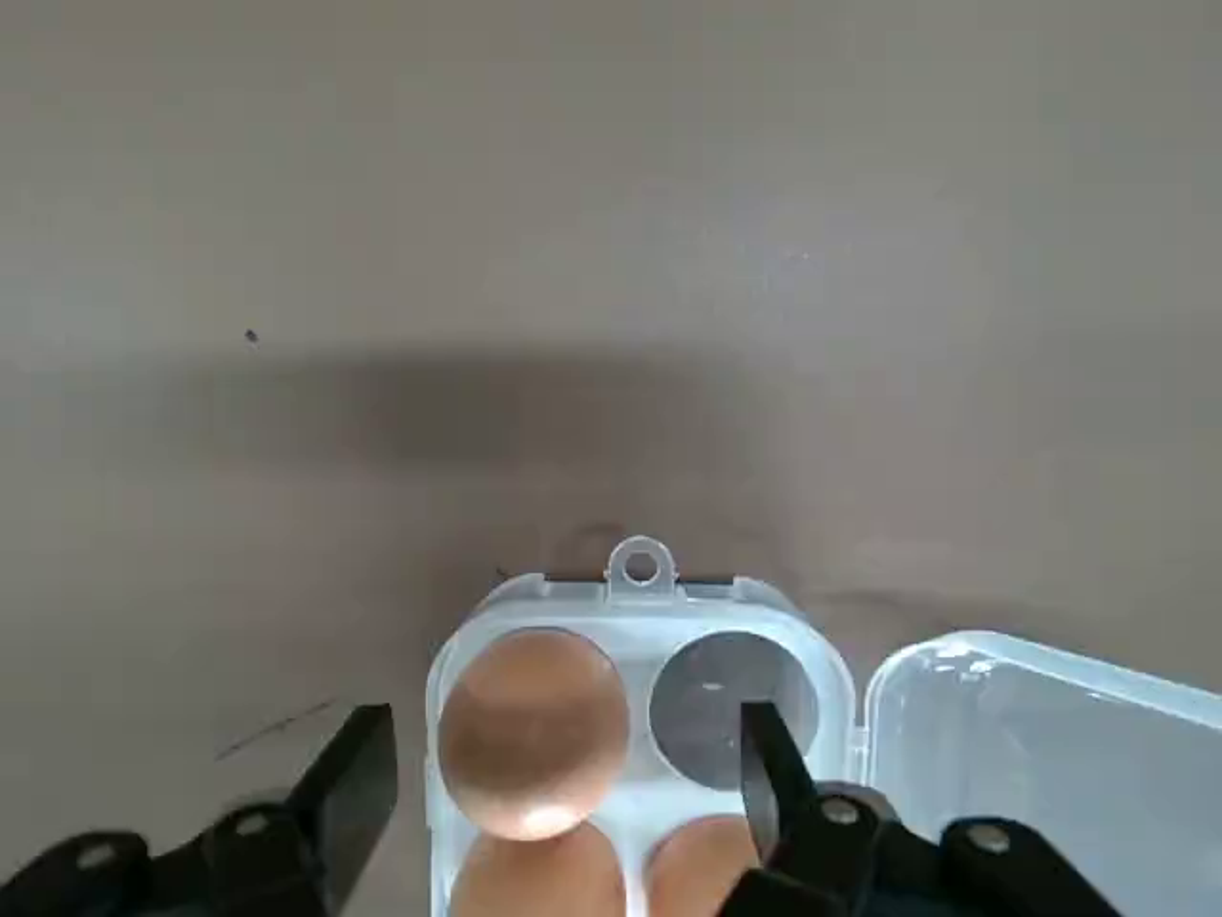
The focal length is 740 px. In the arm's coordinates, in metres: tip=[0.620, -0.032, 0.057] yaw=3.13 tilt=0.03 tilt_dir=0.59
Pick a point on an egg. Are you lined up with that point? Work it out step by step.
Egg: pixel (537, 734)
Going straight down, the gripper lands at: (574, 713)
Gap right in the image ≈ -0.007 m
Gap up in the image ≈ -0.003 m
Image right, in the arm's axes = (cos(yaw), sin(yaw)) = (cos(3.13), sin(3.13)) = (-1.000, 0.012)
Image up, in the arm's axes = (-sin(yaw), cos(yaw)) = (-0.012, -1.000)
Move = gap right × image right + gap up × image up = -0.007 × (-1.000, 0.012) + (-0.003) × (-0.012, -1.000) = (0.007, 0.003) m
Target = tip + move = (0.620, -0.032) + (0.007, 0.003) = (0.627, -0.029) m
Distance to move = √(0.007² + 0.003²) = 0.008 m
Lined up (within 0.02 m)? 0.008 < 0.02, so yes
